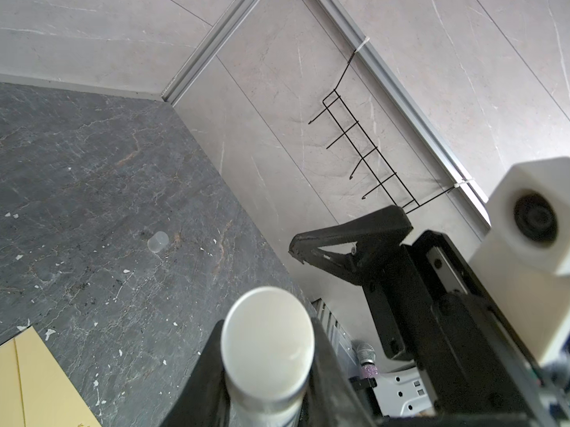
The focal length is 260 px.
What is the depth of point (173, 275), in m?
0.445
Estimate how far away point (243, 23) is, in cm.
70.1
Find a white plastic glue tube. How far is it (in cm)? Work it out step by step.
Location: (267, 345)
Opposite edges: (222, 360), (312, 360)
Size in the image = 312 - 222 = 90 px
Physical size ≈ 2.1 cm
Depth = focal length · physical size / size in the image = 260 · 2.1 / 90 = 6.1 cm
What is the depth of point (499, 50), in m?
0.542
